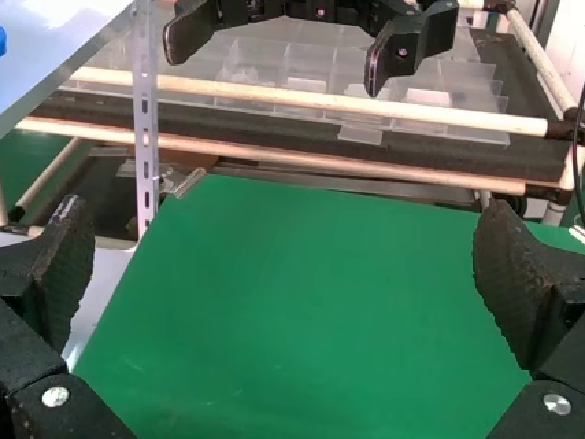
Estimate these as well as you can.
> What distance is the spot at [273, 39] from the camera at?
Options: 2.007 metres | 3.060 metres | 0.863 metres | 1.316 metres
1.316 metres
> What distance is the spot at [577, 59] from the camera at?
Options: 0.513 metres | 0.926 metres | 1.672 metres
1.672 metres
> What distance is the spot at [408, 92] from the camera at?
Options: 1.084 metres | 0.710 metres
1.084 metres
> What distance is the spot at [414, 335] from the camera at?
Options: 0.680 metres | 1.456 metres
0.680 metres
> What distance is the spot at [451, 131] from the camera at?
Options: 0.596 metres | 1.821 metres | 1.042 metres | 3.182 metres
1.042 metres
